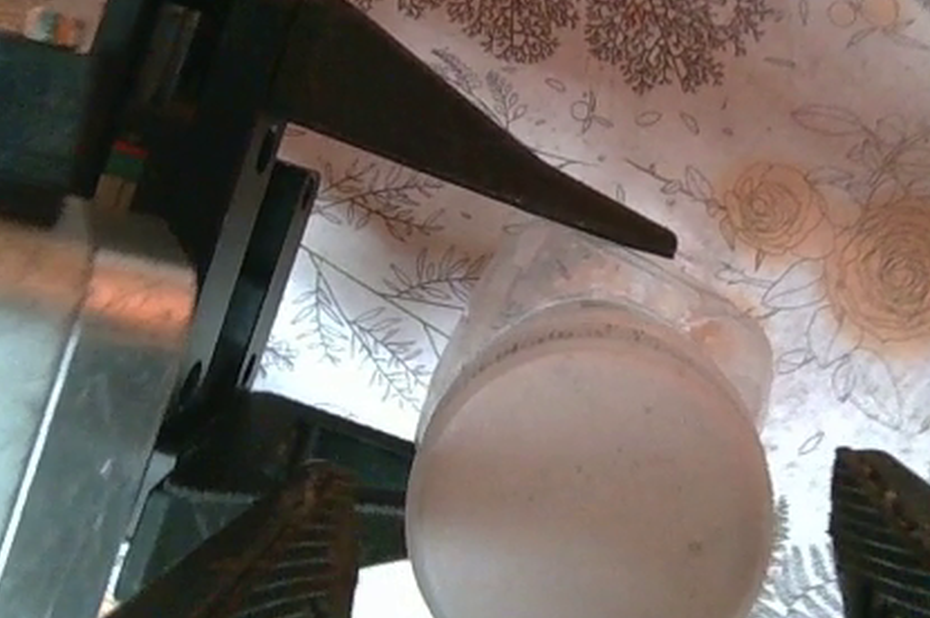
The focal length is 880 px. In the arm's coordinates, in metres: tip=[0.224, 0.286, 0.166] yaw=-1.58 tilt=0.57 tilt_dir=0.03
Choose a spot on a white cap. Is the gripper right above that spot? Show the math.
White cap: at (592, 502)
Spot straight below the gripper: (595, 499)
Gap right in the image ≈ -0.001 m
Gap up in the image ≈ 0.001 m
Image right, in the arm's axes = (cos(yaw), sin(yaw)) = (cos(-1.58), sin(-1.58)) = (-0.009, -1.000)
Image up, in the arm's axes = (-sin(yaw), cos(yaw)) = (1.000, -0.009)
Move = gap right × image right + gap up × image up = -0.001 × (-0.009, -1.000) + 0.001 × (1.000, -0.009) = (0.001, 0.001) m
New position = tip + move = (0.224, 0.286) + (0.001, 0.001) = (0.225, 0.287) m
Distance to move = √(0.001² + 0.001²) = 0.001 m
Lined up (within 0.02 m)? 0.001 < 0.02, so yes
